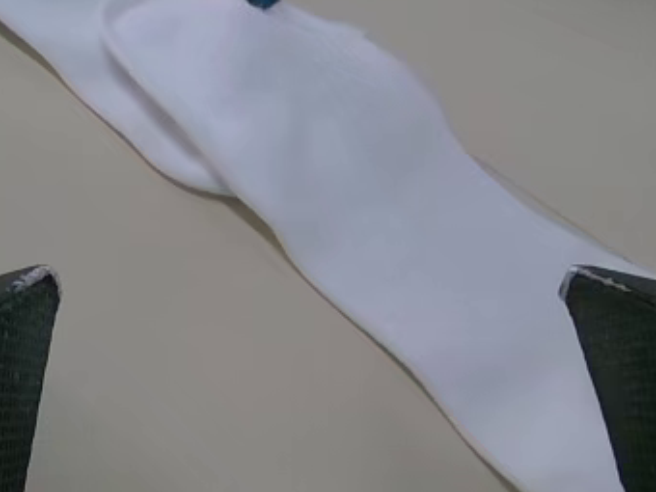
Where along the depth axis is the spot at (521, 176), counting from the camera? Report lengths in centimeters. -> 25.3
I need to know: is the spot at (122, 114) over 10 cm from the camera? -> yes
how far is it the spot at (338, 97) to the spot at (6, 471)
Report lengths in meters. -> 0.166
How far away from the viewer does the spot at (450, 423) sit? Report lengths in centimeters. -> 17.8
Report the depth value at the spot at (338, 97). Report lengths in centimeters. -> 22.6
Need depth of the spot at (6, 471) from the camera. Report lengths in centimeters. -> 7.9
